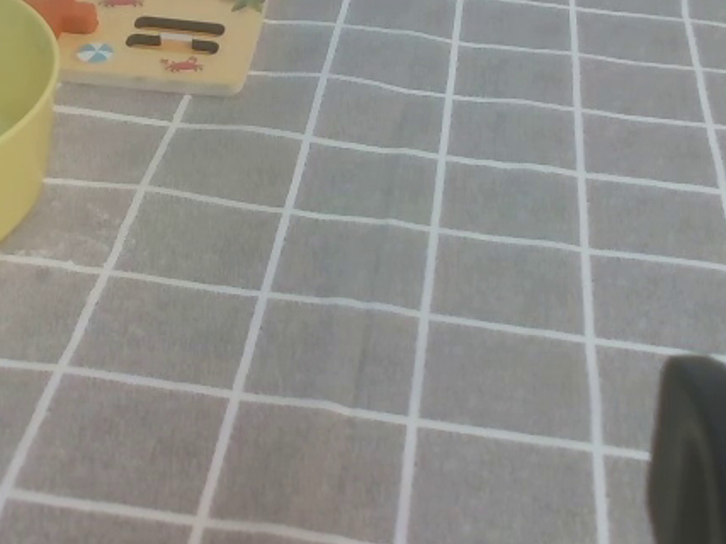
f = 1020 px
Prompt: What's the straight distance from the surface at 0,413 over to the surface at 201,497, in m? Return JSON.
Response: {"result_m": 0.064}

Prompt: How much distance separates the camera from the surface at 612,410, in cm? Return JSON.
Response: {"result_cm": 28.7}

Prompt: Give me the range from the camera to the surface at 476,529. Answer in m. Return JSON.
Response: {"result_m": 0.258}

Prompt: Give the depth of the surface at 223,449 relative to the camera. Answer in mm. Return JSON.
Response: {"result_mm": 272}

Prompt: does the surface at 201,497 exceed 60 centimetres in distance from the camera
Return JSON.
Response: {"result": false}

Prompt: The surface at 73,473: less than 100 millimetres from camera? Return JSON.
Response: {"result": false}

